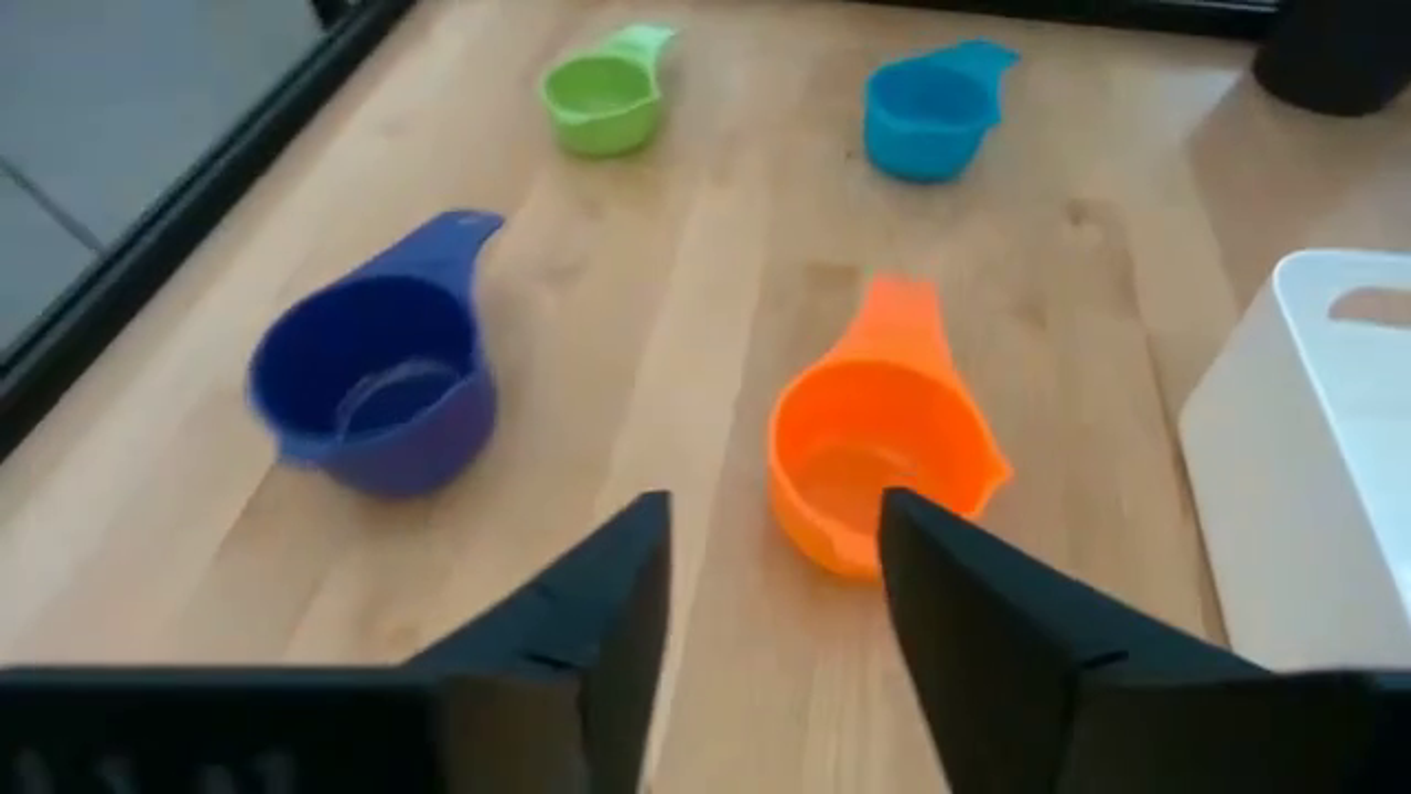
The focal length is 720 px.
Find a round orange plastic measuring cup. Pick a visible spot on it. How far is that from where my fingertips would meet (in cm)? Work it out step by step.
Where the fingertips would meet: pixel (777, 528), depth ~ 11.0 cm
Round orange plastic measuring cup: pixel (876, 466), depth ~ 29.7 cm
Forward = object depth - fingertip depth = 29.7 - 11.0 = 18.7 cm
Right of the fingertips ~ 5.8 cm
Down from the fingertips ~ 0.7 cm
Straight-line distance = sqrt(forward**2 + right**2 + down**2) = sqrt(18.7**2 + 5.8**2 + 0.7**2) = 19.6 cm
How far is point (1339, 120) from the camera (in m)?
0.44
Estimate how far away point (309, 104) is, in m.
0.44
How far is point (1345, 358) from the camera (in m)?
0.29
